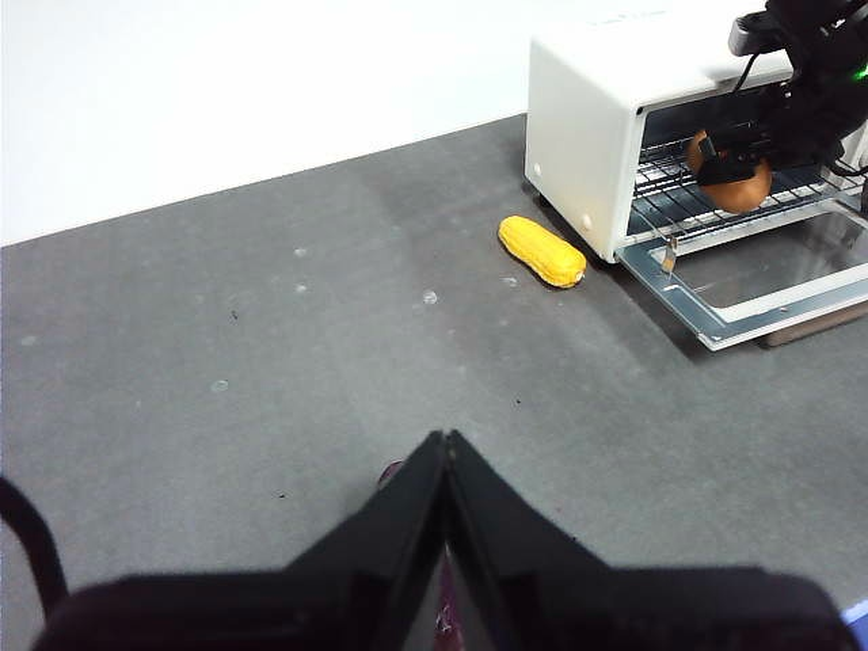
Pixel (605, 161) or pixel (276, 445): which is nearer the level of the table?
Pixel (276, 445).

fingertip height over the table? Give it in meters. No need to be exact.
0.33 m.

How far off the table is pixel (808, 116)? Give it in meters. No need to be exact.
0.19 m.

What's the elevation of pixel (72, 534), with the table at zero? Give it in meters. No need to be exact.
0.00 m.

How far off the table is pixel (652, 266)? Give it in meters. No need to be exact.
0.04 m.

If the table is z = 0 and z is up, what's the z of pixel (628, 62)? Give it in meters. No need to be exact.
0.20 m.

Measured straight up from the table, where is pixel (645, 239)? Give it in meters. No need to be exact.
0.04 m.

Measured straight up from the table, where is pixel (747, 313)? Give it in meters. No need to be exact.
0.05 m.

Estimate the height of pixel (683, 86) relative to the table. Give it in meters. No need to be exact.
0.20 m.

